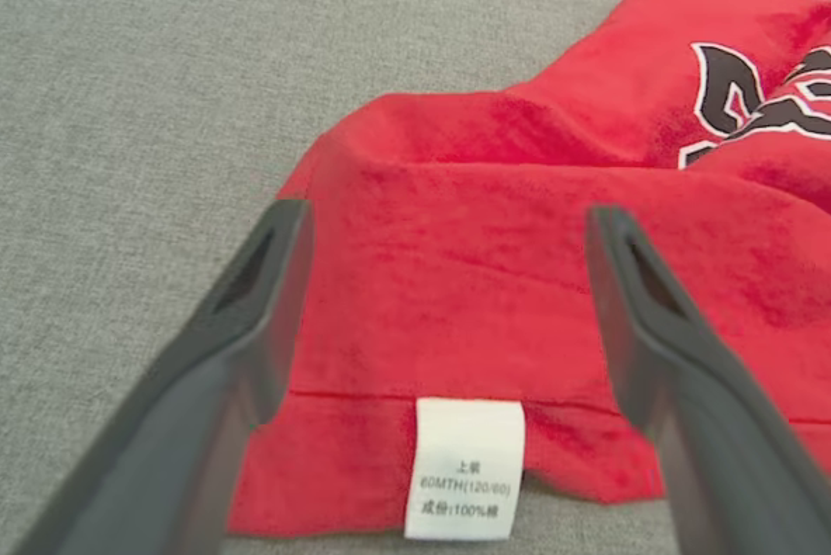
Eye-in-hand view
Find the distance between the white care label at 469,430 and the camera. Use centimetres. 15.4cm.
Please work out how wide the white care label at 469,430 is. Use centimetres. 2.5cm.
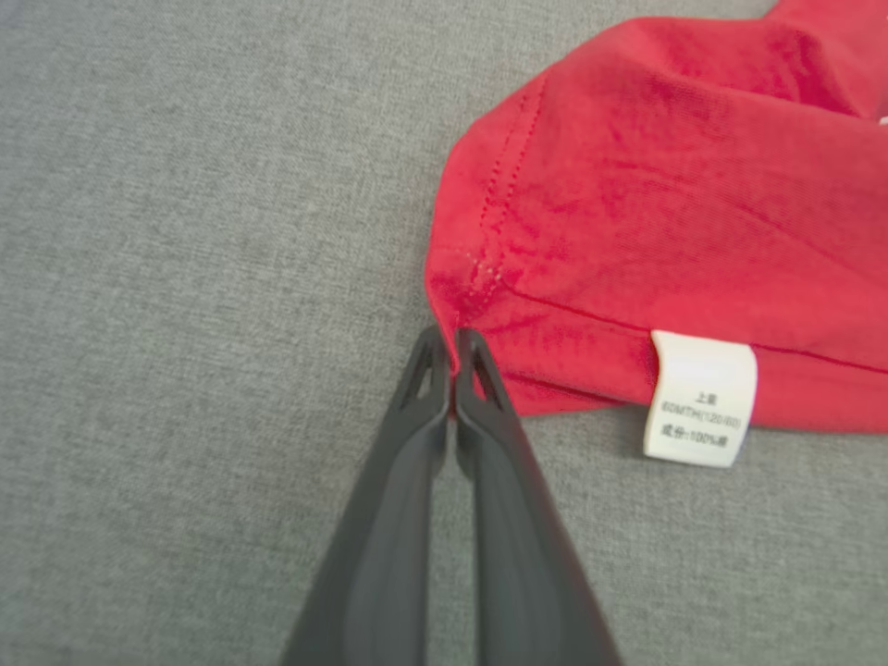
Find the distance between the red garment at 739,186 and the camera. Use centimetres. 10.6cm.
